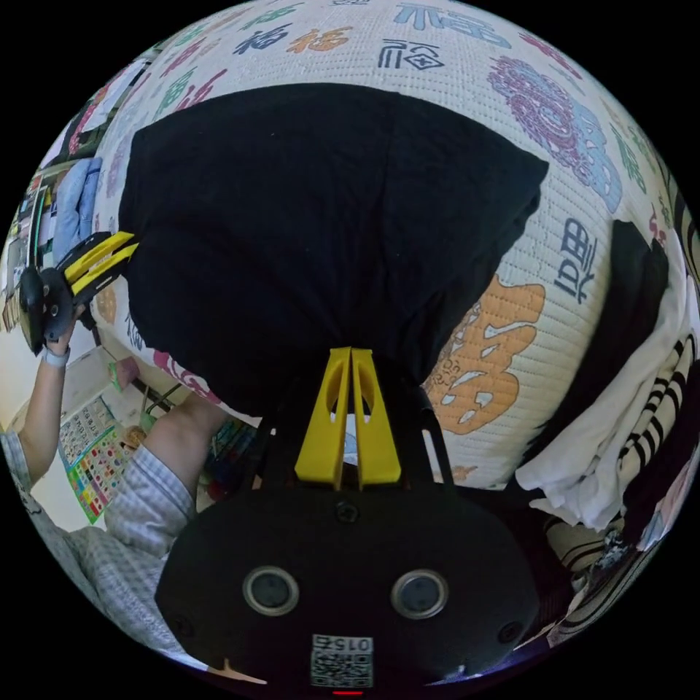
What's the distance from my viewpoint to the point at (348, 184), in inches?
about 3.8in
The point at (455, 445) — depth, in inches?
about 6.9in
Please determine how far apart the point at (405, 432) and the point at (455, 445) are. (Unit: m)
about 0.145m
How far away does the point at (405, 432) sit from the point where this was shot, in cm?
about 7.2cm
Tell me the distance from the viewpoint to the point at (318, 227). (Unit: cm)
about 11.1cm
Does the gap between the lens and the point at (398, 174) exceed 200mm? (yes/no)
no
